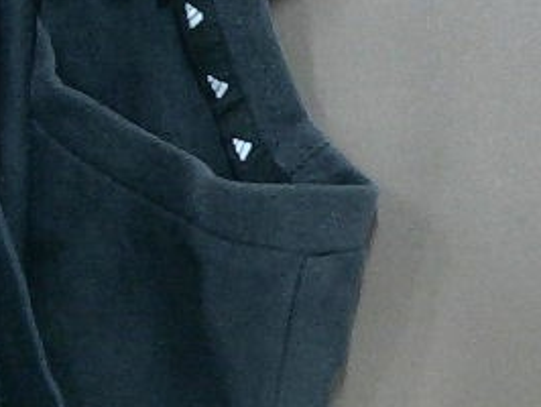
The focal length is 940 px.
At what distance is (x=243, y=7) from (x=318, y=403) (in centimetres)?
10.2

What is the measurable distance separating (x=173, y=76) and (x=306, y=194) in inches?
2.11

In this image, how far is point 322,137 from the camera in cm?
23.6

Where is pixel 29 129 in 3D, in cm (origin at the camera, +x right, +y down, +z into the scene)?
(-6.2, -2.0, 25.3)

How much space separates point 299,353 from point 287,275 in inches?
0.70

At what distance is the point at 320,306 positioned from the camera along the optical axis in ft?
0.710

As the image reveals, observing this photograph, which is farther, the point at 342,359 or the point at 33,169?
the point at 33,169

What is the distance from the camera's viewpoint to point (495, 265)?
0.221m

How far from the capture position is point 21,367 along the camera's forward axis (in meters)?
0.228

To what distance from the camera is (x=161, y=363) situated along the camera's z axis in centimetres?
23.3

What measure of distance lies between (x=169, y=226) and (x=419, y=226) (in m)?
0.061

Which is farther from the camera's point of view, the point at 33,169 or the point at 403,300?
the point at 33,169

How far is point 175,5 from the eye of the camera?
0.246 m

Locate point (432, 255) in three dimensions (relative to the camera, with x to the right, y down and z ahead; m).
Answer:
(0.039, 0.013, 0.226)

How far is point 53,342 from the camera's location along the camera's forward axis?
24.1 centimetres

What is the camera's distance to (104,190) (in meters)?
0.244

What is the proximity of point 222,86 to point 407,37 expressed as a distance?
0.050m

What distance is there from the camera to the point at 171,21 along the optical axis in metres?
0.247

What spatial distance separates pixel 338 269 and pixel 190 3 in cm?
8.1

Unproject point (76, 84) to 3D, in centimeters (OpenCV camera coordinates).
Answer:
(-5.2, -3.2, 26.0)
